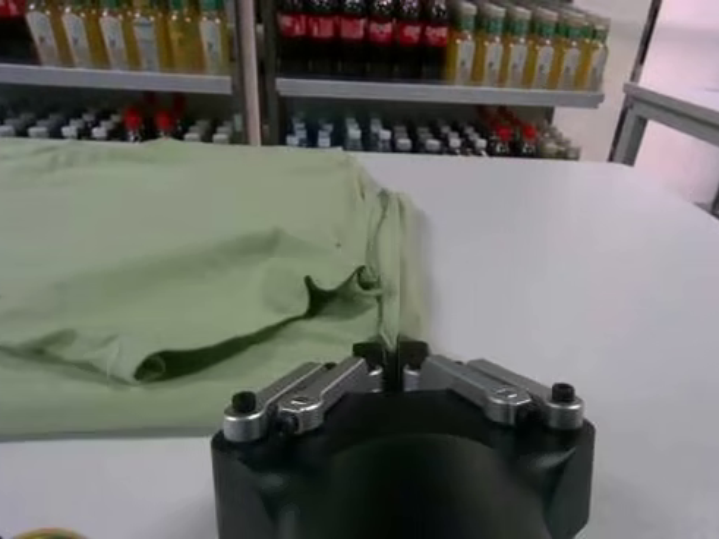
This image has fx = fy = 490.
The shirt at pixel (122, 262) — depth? Roughly 27.7cm.
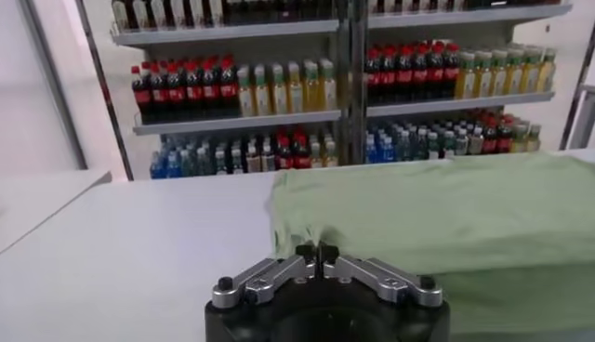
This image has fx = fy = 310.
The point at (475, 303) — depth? Roughly 26.9cm.
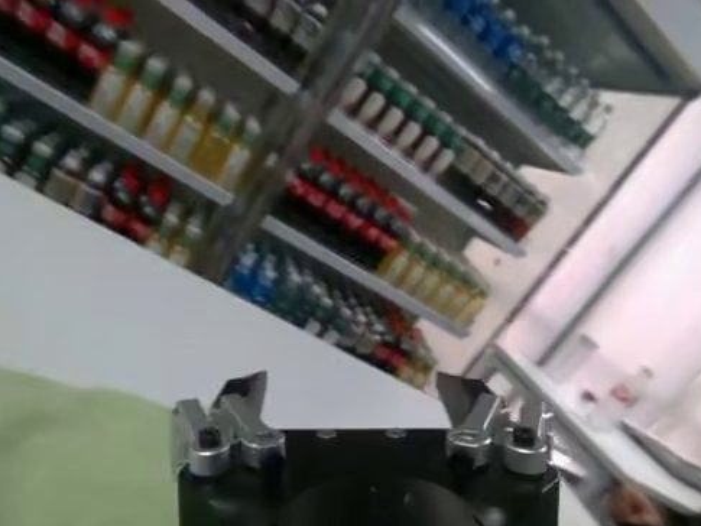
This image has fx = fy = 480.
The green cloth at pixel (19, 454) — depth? Roughly 23.3cm.
